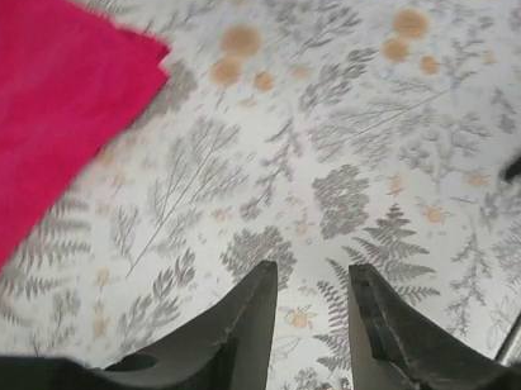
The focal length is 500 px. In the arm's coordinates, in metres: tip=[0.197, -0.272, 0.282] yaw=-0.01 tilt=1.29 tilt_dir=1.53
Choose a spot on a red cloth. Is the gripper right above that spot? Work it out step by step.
Red cloth: pixel (27, 79)
Spot straight below the gripper: (279, 368)
Gap right in the picture ~ -0.239 m
Gap up in the picture ~ 0.249 m
Picture right, in the arm's axes = (cos(yaw), sin(yaw)) = (cos(-0.01), sin(-0.01)) = (1.000, -0.010)
Picture up, in the arm's axes = (-sin(yaw), cos(yaw)) = (0.010, 1.000)
Move = gap right * picture right + gap up * picture up = -0.239 * (1.000, -0.010) + 0.249 * (0.010, 1.000) = (-0.237, 0.251) m
Goal = tip + move = (0.197, -0.272) + (-0.237, 0.251) = (-0.040, -0.021) m
Length of the move = sqrt((-0.237)**2 + 0.251**2) = 0.345 m
Lined up (within 0.02 m)? 0.345 >= 0.02, so no
